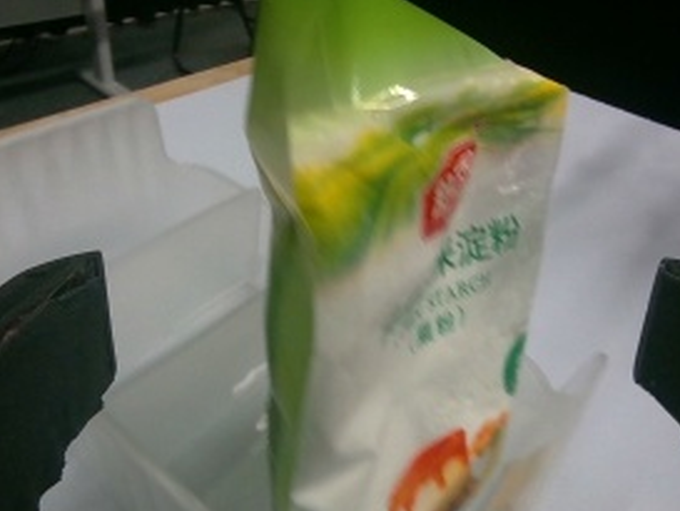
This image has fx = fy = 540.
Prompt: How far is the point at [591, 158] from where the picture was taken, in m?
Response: Close to 0.498 m.

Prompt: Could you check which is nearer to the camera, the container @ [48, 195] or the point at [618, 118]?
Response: It looks like the container @ [48, 195] is nearer.

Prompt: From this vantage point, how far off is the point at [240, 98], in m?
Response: Roughly 0.488 m from the viewpoint.

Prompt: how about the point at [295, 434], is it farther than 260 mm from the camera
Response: No

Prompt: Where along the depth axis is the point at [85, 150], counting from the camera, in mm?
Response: Close to 253 mm.

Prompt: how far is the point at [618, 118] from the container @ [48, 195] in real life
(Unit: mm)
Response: I'd say 560 mm.

